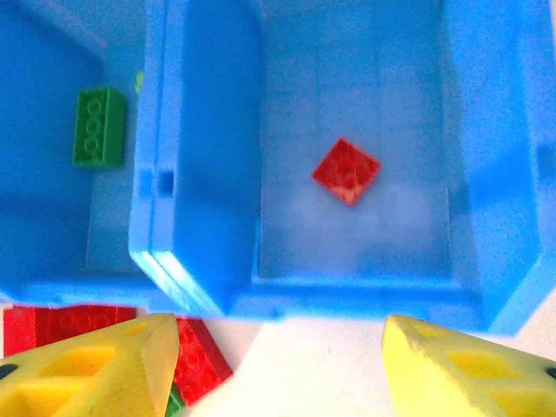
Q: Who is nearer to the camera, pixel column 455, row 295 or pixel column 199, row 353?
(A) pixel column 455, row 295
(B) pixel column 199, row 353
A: A
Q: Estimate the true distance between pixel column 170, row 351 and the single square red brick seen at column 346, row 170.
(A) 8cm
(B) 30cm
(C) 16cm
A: C
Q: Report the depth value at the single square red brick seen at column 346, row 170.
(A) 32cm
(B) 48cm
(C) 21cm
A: C
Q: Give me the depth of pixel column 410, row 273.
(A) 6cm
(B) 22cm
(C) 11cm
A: B
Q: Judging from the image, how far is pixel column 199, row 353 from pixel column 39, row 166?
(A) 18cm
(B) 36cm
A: A
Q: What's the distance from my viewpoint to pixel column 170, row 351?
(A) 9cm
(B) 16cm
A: A
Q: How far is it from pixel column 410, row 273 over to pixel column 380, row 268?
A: 2cm
